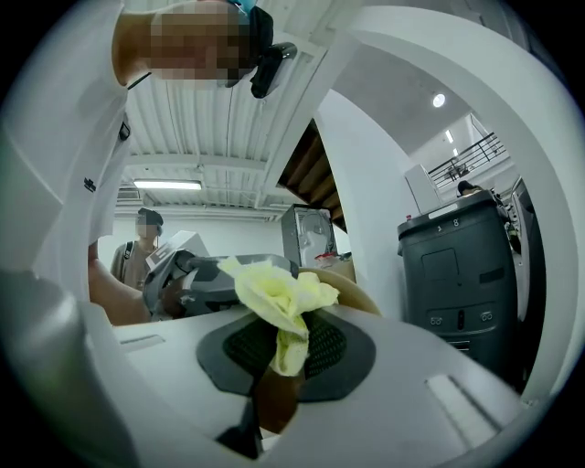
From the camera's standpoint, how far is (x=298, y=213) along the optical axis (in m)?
1.706

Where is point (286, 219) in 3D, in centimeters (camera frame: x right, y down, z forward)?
(-6.3, -16.0, 191.6)

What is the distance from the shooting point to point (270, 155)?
1.811 meters

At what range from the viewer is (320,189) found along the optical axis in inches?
91.04

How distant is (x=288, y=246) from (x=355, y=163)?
4.137 feet

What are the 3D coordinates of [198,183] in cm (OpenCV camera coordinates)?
(-147.3, -76.7, 189.7)

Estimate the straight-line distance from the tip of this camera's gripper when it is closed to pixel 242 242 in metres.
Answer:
3.482

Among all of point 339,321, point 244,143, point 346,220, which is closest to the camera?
point 339,321

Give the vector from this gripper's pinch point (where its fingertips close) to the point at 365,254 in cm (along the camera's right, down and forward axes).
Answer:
(41.6, 7.6, 59.5)

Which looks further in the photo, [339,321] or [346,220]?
[346,220]

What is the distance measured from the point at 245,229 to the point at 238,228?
19.1cm

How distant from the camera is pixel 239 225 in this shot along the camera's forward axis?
137.32 inches

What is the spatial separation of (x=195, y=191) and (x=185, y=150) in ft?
3.761

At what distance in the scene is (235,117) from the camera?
132.7 cm

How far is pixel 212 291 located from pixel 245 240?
3.499 metres

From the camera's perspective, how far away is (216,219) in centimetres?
330.5

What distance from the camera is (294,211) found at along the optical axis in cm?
169.6

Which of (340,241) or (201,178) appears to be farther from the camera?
(340,241)

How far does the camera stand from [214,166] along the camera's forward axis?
1837 mm

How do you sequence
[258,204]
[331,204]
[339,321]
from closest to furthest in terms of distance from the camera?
[339,321] < [331,204] < [258,204]

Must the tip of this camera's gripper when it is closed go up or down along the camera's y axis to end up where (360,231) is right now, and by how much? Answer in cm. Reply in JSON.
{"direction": "up", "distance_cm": 5.0}

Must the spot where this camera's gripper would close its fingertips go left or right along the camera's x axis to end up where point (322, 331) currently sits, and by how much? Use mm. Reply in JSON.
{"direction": "right", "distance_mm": 27}

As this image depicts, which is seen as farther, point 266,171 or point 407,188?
point 266,171

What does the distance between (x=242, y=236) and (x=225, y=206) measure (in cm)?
89.5

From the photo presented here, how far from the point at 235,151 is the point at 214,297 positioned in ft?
7.555

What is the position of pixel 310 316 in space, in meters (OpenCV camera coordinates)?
(0.014, 0.061, 0.088)

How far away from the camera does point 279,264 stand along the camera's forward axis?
0.092 meters
